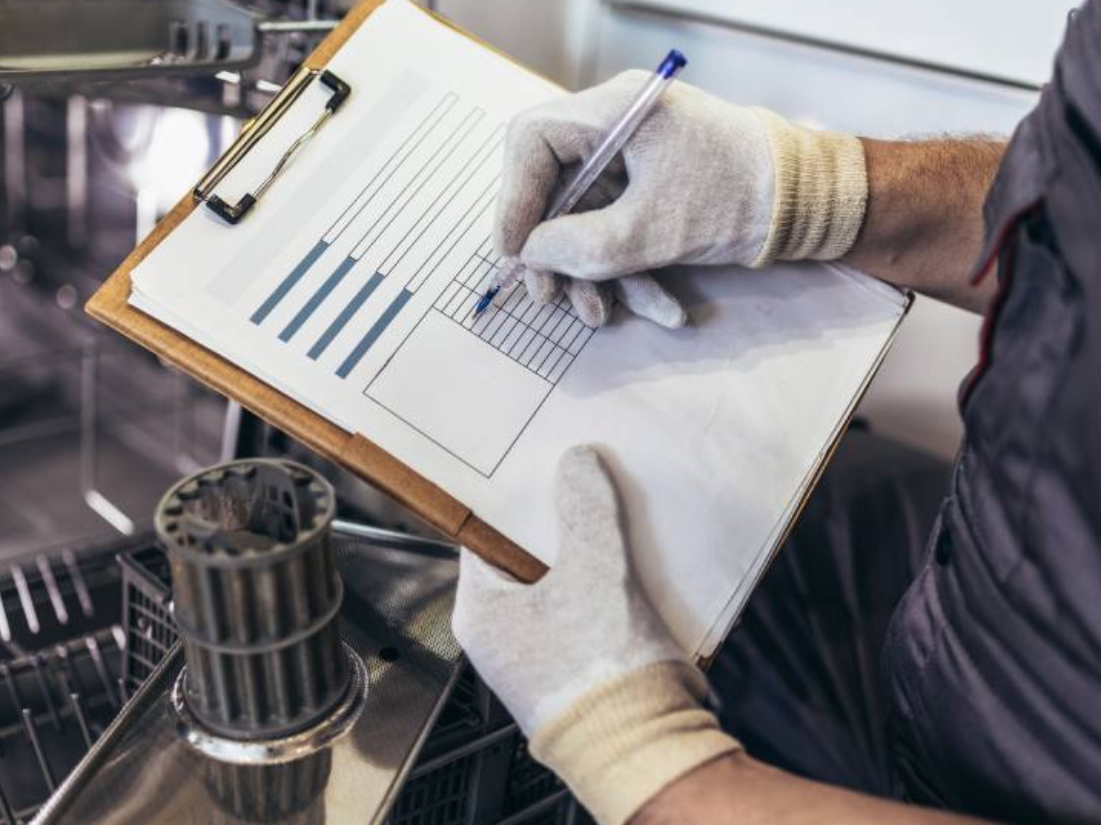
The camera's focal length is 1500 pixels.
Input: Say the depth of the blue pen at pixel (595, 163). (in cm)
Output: 66.0 cm.
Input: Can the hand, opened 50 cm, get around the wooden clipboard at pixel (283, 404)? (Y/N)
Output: Y.
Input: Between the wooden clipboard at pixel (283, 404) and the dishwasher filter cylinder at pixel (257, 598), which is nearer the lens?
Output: The dishwasher filter cylinder.
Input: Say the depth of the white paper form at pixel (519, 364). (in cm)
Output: 65.3 cm.
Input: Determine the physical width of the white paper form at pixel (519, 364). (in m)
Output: 0.180 m.
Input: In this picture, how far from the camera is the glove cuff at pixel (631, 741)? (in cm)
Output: 57.0 cm.
